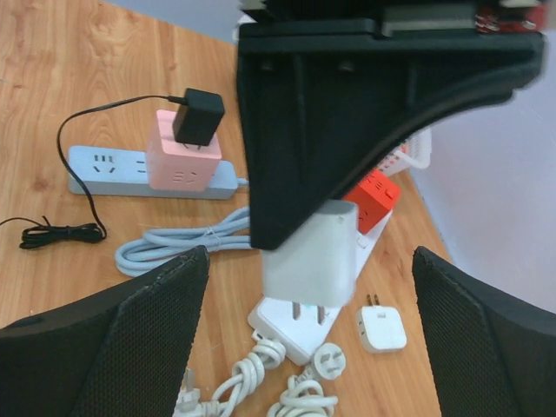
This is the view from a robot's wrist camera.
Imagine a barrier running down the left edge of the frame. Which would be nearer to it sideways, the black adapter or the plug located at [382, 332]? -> the black adapter
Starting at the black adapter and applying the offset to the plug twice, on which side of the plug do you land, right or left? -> right
